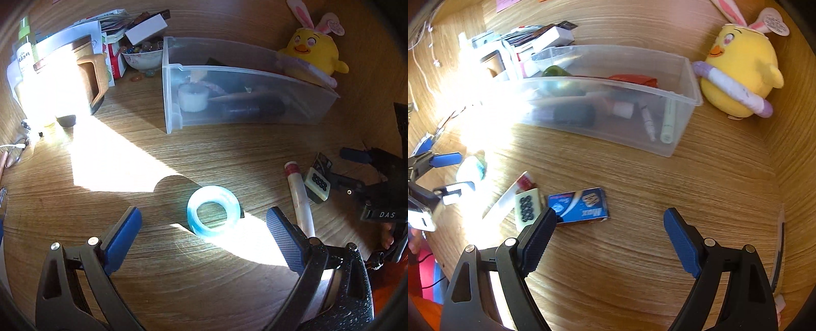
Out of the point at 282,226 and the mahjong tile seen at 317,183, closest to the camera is the point at 282,226.
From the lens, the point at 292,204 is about 14 centimeters away.
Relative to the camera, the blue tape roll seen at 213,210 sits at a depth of 13 centimeters.
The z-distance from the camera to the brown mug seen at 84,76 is 13 centimeters.
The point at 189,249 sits 11 centimeters from the camera.
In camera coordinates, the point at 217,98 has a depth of 15 centimeters.
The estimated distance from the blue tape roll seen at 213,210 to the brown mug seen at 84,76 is 21 centimeters.
